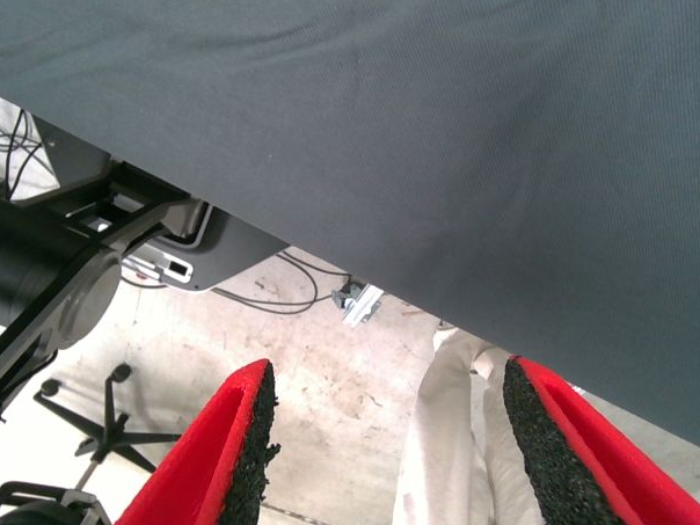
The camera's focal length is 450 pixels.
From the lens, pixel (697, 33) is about 6.0 inches away.
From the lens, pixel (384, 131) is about 7.4 inches away.
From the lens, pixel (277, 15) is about 6.6 inches away.
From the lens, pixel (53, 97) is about 7.8 inches away.
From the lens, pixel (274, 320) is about 63.8 inches away.
